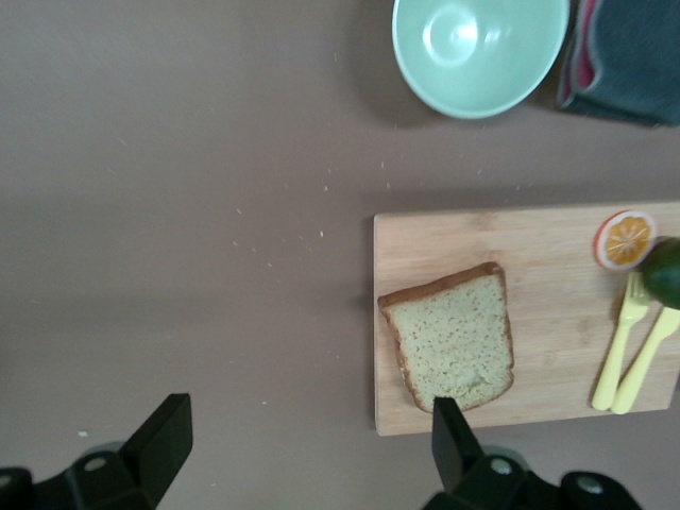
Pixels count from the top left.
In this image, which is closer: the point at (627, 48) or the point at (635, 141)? the point at (627, 48)
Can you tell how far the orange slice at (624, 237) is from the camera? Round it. 15 inches
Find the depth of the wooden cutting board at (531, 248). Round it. 15 inches
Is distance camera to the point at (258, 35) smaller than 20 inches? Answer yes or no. yes
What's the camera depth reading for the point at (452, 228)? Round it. 14 inches
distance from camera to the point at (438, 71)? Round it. 12 inches
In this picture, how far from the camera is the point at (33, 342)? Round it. 15 inches
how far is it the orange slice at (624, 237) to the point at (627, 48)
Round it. 6 inches
